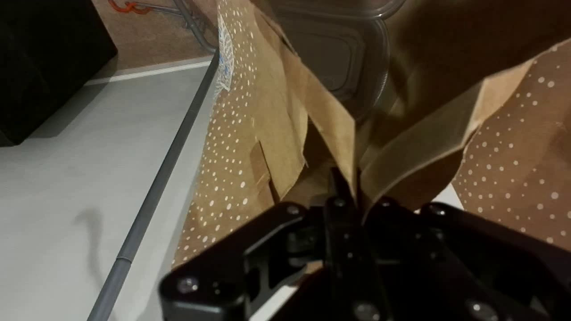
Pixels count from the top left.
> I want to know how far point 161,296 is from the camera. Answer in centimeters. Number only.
8.1
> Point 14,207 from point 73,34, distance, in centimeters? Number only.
73.5
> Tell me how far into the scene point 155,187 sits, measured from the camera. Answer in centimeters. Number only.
72.0
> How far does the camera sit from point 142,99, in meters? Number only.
1.425
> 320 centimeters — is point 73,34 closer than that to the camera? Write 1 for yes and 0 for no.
1
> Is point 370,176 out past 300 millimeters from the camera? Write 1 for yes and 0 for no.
0
